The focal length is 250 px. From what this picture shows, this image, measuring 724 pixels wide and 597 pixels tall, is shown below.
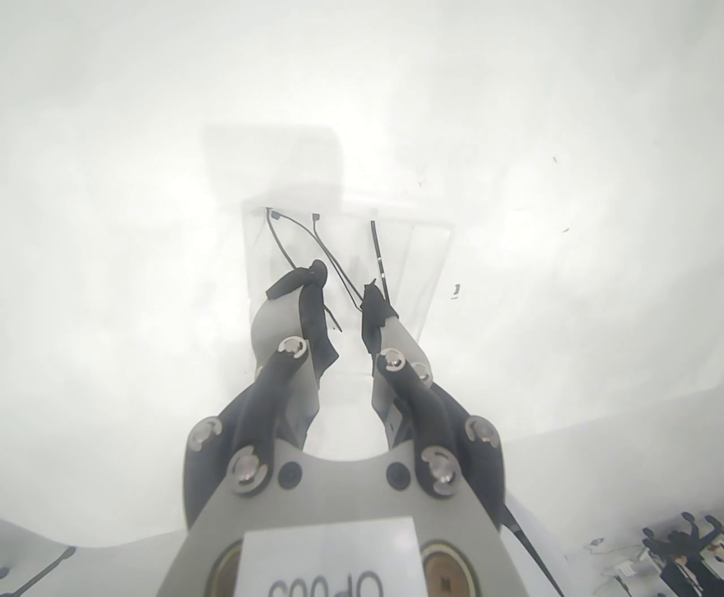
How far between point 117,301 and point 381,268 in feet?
0.56

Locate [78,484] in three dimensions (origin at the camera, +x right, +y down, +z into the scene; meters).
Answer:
(-0.255, 0.178, 0.239)

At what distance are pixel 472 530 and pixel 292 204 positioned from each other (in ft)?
0.48

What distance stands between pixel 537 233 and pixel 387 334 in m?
0.14

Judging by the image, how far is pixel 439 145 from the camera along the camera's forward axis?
136 mm

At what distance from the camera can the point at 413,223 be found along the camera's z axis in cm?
15.4

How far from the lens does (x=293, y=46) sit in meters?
0.11

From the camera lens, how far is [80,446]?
216mm

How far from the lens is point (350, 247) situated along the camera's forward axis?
15.8 centimetres

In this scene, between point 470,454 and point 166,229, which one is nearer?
point 470,454

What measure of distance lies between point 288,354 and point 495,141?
0.15 m

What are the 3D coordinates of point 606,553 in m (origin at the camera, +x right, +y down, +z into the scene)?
(2.562, 2.556, 2.504)

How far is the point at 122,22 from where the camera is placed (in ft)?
0.35

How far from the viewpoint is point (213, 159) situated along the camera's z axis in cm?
13.0

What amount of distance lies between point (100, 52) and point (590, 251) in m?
0.29

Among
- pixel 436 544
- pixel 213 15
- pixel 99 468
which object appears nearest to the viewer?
pixel 436 544

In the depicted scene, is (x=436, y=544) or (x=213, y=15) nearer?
(x=436, y=544)

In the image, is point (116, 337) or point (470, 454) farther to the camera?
point (116, 337)

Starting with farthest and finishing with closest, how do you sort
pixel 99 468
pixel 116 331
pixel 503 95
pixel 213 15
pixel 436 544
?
pixel 99 468 → pixel 116 331 → pixel 503 95 → pixel 213 15 → pixel 436 544

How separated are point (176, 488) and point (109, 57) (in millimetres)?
339

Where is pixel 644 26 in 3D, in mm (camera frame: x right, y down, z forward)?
(142, -129, 121)

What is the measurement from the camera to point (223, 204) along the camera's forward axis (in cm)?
14.0

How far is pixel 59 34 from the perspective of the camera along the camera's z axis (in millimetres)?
106
